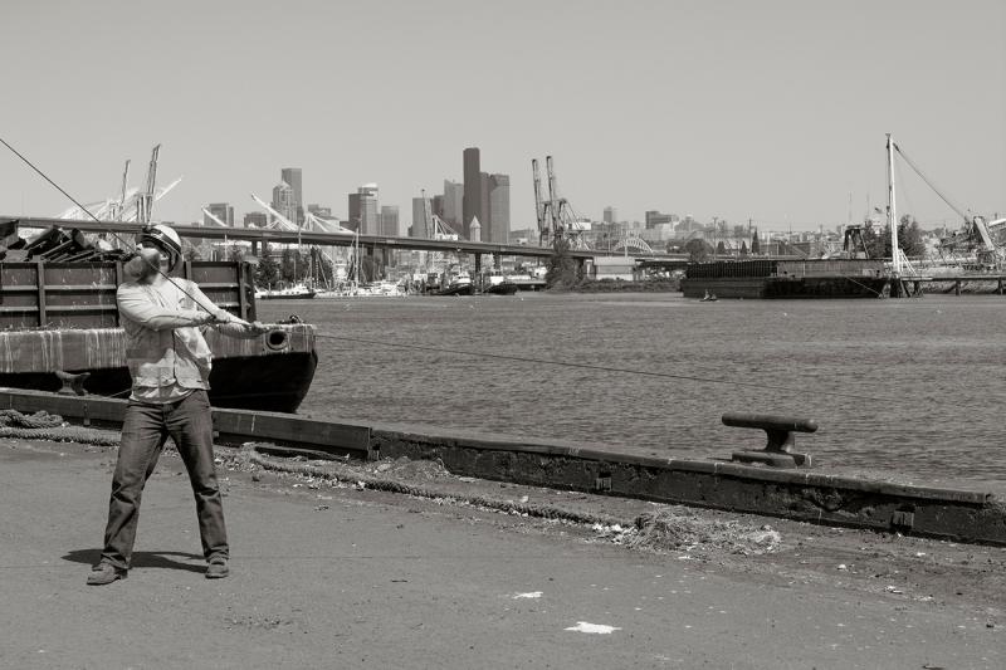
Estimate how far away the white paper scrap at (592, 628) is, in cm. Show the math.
Edges: (564, 629), (620, 629)
True size ≈ 28.3 cm
Size in the image = 620 − 564 = 56 px
Focal length ≈ 1410 px
Distance from the camera = focal length × true size / size in the image = 1410 × 28.3 / 56 = 712.6 cm
